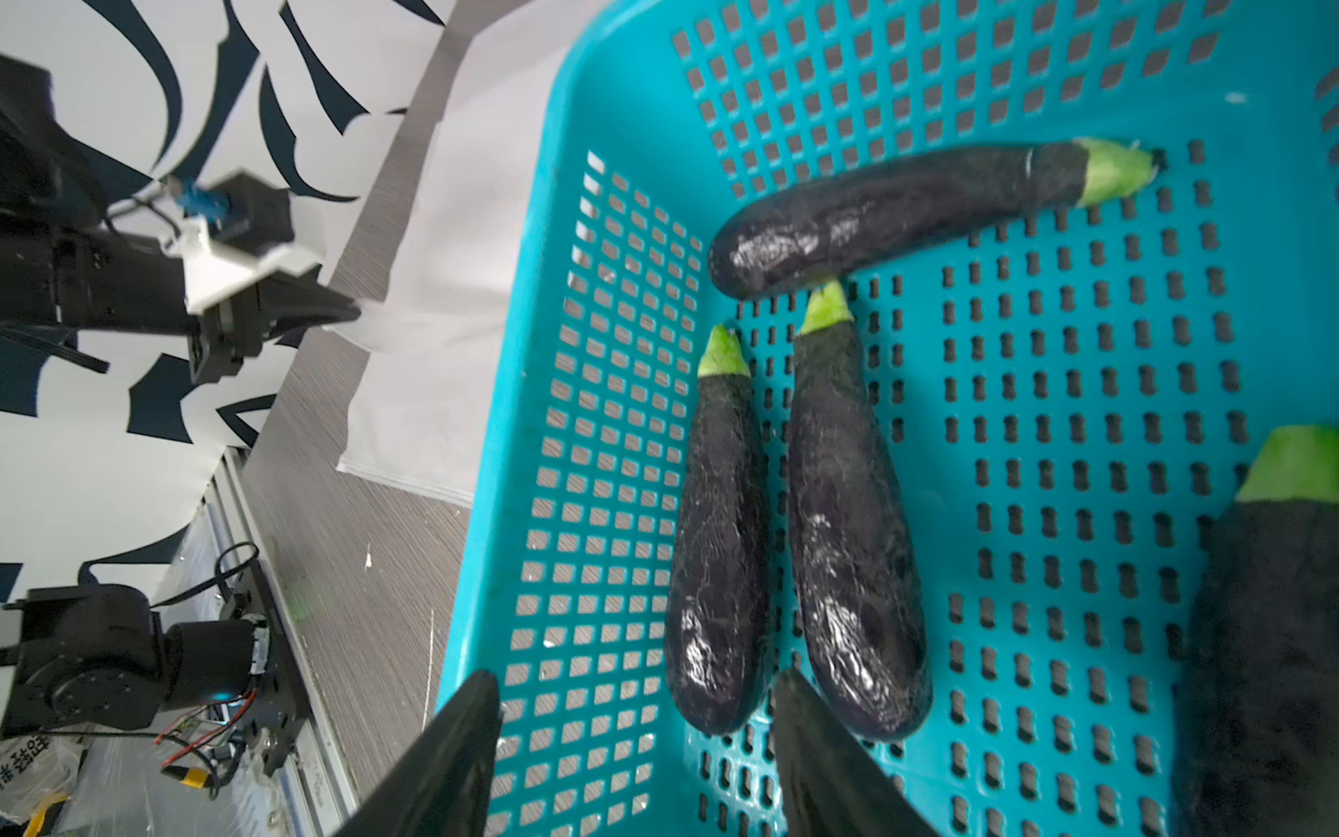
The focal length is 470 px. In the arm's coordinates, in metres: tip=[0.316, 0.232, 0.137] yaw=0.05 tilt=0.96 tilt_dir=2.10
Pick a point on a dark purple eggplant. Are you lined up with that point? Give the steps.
Dark purple eggplant: pixel (718, 577)
Where the gripper would land, going straight down: (807, 648)
Offset right in the picture ~ -0.020 m
Offset up in the picture ~ 0.024 m
Picture right, in the arm's axes = (cos(yaw), sin(yaw)) = (cos(0.05), sin(0.05)) = (0.999, 0.050)
Picture up, in the arm's axes = (-sin(yaw), cos(yaw)) = (-0.050, 0.999)
Move = offset right * picture right + offset up * picture up = -0.020 * (0.999, 0.050) + 0.024 * (-0.050, 0.999) = (-0.021, 0.023) m
Goal = tip + move = (0.316, 0.232) + (-0.021, 0.023) = (0.295, 0.255) m
Length of the move = sqrt((-0.021)**2 + 0.023**2) = 0.031 m
Lined up (within 0.02 m)? 0.031 >= 0.02, so no
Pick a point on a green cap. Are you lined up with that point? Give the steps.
Green cap: pixel (1123, 169)
Where the gripper would land, going straight down: (807, 648)
Offset right in the picture ~ 0.125 m
Offset up in the picture ~ 0.145 m
Picture right, in the arm's axes = (cos(yaw), sin(yaw)) = (cos(0.05), sin(0.05)) = (0.999, 0.050)
Picture up, in the arm's axes = (-sin(yaw), cos(yaw)) = (-0.050, 0.999)
Move = offset right * picture right + offset up * picture up = 0.125 * (0.999, 0.050) + 0.145 * (-0.050, 0.999) = (0.118, 0.151) m
Goal = tip + move = (0.316, 0.232) + (0.118, 0.151) = (0.434, 0.383) m
Length of the move = sqrt(0.118**2 + 0.151**2) = 0.192 m
Lined up (within 0.02 m)? 0.192 >= 0.02, so no
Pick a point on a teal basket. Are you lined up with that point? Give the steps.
Teal basket: pixel (1095, 353)
Where the gripper would land, going straight down: (807, 648)
Offset right in the picture ~ 0.108 m
Offset up in the picture ~ 0.093 m
Picture right, in the arm's axes = (cos(yaw), sin(yaw)) = (cos(0.05), sin(0.05)) = (0.999, 0.050)
Picture up, in the arm's axes = (-sin(yaw), cos(yaw)) = (-0.050, 0.999)
Move = offset right * picture right + offset up * picture up = 0.108 * (0.999, 0.050) + 0.093 * (-0.050, 0.999) = (0.103, 0.098) m
Goal = tip + move = (0.316, 0.232) + (0.103, 0.098) = (0.419, 0.330) m
Length of the move = sqrt(0.103**2 + 0.098**2) = 0.142 m
Lined up (within 0.02 m)? 0.142 >= 0.02, so no
